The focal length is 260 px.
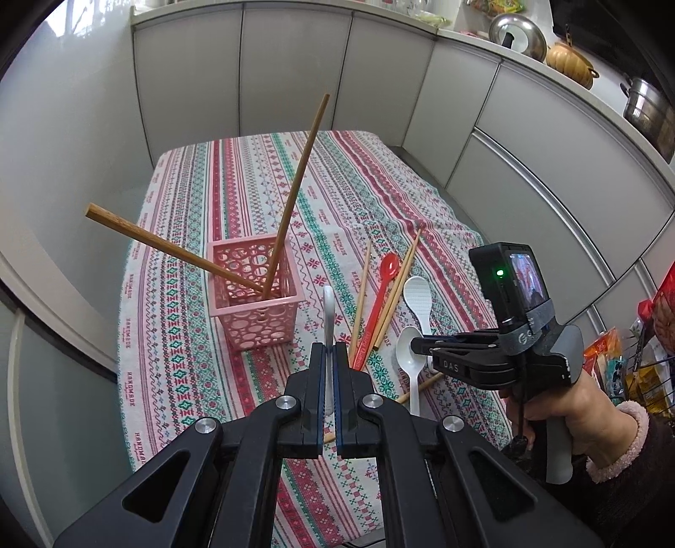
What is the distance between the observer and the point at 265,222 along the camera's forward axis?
0.397 meters

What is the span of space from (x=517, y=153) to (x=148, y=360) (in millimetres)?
1060

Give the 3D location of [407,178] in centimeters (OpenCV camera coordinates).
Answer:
(17.7, -24.5, 54.1)

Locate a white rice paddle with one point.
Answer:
(328, 314)

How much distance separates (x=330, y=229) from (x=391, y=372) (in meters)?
0.229

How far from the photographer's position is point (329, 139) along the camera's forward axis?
1.965 feet

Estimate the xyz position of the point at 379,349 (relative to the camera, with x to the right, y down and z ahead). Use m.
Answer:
(0.060, 0.078, 0.302)

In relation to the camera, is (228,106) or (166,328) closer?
(166,328)

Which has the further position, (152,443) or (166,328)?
(166,328)

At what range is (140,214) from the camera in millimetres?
367

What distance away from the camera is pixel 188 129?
0.787m

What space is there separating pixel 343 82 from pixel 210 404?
3.771ft

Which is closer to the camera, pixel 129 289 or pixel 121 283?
pixel 129 289

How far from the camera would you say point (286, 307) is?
21.9cm

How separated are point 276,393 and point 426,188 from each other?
1.689 feet

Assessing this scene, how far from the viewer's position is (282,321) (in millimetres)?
239

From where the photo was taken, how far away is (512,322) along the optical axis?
0.457 feet

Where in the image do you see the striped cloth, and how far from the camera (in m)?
(236, 189), 0.434 m

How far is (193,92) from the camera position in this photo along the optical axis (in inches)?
26.28

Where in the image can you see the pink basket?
(255, 302)
